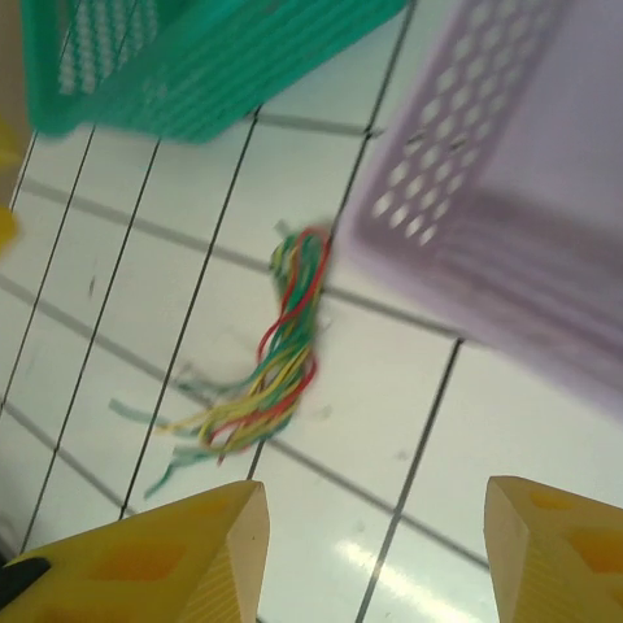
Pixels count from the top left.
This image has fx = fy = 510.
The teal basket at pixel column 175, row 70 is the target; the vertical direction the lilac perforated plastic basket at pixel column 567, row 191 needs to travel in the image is up.
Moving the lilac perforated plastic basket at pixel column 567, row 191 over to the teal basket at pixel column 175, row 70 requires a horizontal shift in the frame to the left.
